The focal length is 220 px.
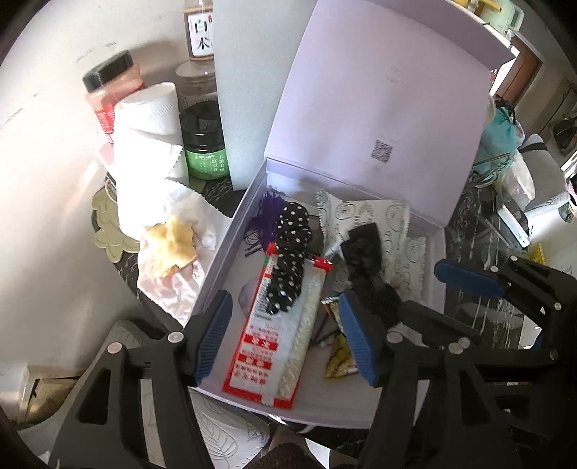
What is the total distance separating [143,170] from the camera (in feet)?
0.583

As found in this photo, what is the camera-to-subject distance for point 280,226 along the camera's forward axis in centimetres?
19.3

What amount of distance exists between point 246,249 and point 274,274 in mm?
75

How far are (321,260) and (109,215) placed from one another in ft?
0.905

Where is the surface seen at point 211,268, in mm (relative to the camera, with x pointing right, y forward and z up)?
(-60, 171, -29)

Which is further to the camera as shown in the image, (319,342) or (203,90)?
(203,90)

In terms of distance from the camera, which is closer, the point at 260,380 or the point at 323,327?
the point at 260,380

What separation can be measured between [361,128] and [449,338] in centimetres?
19.3

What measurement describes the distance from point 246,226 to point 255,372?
144mm

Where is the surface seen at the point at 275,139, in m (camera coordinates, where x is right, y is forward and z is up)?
(-0.010, 0.213, 0.095)

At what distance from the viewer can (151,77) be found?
20.3 centimetres

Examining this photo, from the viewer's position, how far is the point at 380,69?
0.162 m

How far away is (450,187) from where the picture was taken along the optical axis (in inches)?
7.67

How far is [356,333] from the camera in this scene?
86mm

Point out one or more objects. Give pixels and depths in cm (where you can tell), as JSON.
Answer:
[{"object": "food scrap", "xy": [169, 245], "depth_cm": 18.2}, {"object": "teal bag", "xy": [497, 130]}, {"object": "purple tassel", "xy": [267, 212], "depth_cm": 25.3}, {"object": "green jar", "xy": [203, 144], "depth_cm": 21.6}, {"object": "black cap", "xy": [111, 70]}, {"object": "open lavender box", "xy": [223, 253], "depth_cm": 19.1}]

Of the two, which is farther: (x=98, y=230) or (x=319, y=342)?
(x=98, y=230)

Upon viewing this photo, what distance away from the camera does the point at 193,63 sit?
8.20 inches

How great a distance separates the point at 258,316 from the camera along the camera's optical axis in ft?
0.553
